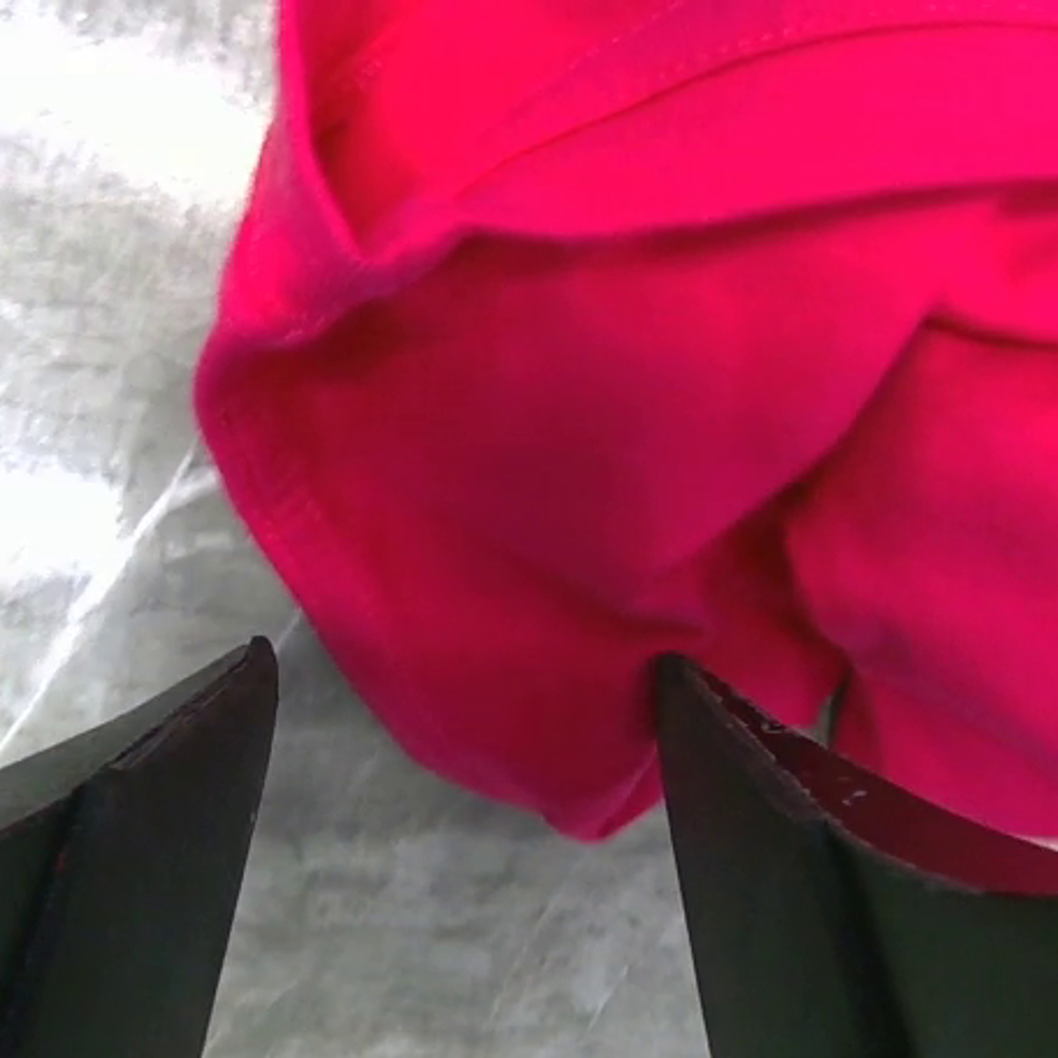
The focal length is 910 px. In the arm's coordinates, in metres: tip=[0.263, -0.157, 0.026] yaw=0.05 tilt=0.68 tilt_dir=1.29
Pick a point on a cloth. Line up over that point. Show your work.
Cloth: at (790, 346)
Spot straight below the gripper: (464, 670)
Gap right in the image ≈ 0.033 m
Gap up in the image ≈ 0.053 m
Image right, in the arm's axes = (cos(yaw), sin(yaw)) = (cos(0.05), sin(0.05)) = (0.999, 0.050)
Image up, in the arm's axes = (-sin(yaw), cos(yaw)) = (-0.050, 0.999)
Move = gap right · image right + gap up · image up = 0.033 · (0.999, 0.050) + 0.053 · (-0.050, 0.999) = (0.030, 0.055) m
Goal = tip + move = (0.263, -0.157) + (0.030, 0.055) = (0.293, -0.102) m
Distance to move = √(0.030² + 0.055²) = 0.063 m
Already lined up (within 0.02 m)? 0.063 ≥ 0.02, so no
